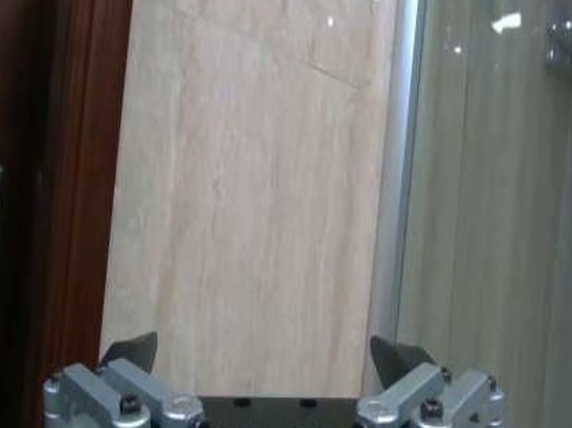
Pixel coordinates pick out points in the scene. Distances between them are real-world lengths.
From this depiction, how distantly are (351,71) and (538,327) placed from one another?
0.41 m

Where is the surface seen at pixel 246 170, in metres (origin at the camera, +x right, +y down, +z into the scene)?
(-0.058, -0.048, 0.646)

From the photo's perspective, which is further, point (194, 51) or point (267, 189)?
point (267, 189)

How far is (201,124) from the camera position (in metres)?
0.59

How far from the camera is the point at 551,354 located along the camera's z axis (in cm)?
66.8

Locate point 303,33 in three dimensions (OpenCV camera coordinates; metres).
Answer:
(0.025, -0.212, 0.706)

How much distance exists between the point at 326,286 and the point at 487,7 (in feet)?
1.45

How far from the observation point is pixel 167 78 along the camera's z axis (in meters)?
0.56

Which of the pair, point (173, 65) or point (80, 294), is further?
point (173, 65)

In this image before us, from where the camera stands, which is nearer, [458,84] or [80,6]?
[80,6]

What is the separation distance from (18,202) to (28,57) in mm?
136

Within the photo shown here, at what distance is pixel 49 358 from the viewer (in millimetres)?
467

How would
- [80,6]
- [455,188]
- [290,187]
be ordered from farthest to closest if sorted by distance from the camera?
1. [455,188]
2. [290,187]
3. [80,6]

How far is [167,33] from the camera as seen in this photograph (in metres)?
0.56

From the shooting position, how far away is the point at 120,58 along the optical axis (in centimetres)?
49.6

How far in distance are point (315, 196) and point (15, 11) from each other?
0.47 meters

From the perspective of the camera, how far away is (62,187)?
0.47 metres

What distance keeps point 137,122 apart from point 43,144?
0.11 m

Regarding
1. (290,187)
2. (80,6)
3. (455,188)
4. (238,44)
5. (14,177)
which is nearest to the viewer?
(80,6)

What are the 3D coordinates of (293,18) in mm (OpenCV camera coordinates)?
(10, -226, 691)

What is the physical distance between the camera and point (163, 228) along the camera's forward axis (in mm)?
564

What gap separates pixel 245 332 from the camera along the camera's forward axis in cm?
65.9

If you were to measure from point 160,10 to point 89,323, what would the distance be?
298 mm
